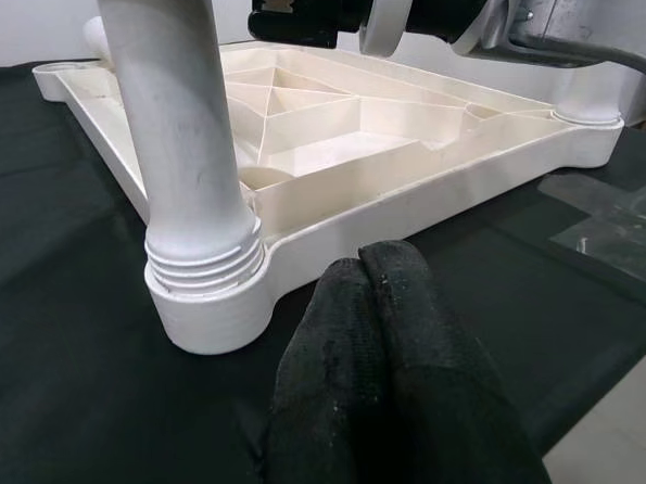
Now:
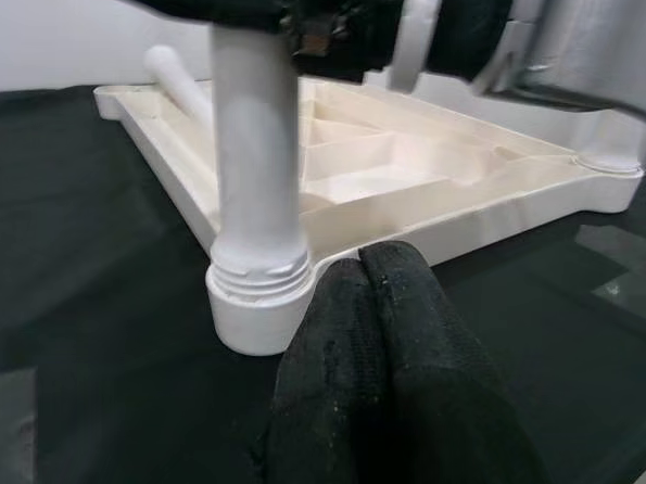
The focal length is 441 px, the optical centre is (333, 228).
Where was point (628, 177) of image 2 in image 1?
[608, 128]
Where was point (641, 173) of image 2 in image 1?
[622, 123]
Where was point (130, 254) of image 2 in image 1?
[75, 247]
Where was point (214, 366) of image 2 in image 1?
[165, 366]
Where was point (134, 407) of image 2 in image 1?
[73, 421]
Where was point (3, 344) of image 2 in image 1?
out of view
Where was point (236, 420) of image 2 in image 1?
[188, 426]
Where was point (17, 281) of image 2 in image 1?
out of view
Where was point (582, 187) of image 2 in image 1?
[561, 142]
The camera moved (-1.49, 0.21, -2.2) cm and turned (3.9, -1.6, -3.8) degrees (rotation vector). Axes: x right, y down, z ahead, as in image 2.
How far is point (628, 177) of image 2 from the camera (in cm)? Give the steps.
In image 1: (608, 128)
Lens distortion: small
Corrected for the turn = (608, 128) rotated by (-3.9, 1.6, 3.8) degrees = (627, 176)
Shift in x = 627 - 628 = -1 px, too small to triangulate
Depth ≈ 35.1 cm
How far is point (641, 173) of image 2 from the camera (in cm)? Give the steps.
In image 1: (622, 123)
Lens distortion: small
Corrected for the turn = (622, 123) rotated by (-3.9, 1.6, 3.8) degrees = (642, 172)
Shift in x = 642 - 641 = 1 px, too small to triangulate
Depth ≈ 35.8 cm
